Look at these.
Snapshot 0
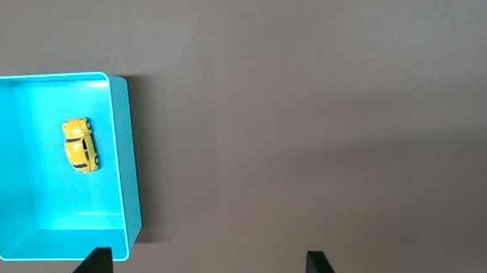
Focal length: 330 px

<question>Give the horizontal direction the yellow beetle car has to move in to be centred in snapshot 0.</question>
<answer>Right.</answer>
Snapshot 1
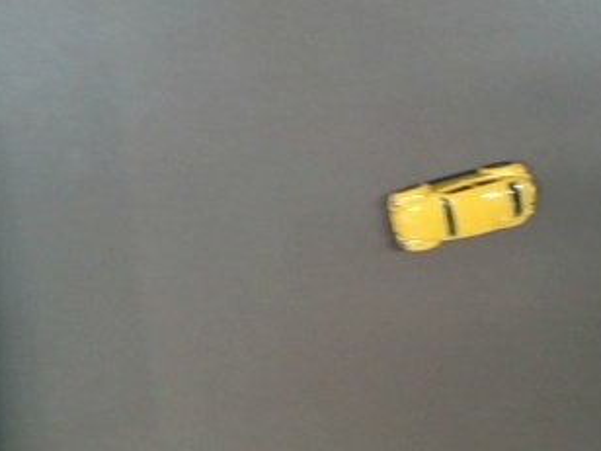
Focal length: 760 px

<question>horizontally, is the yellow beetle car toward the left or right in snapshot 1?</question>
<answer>Right.</answer>
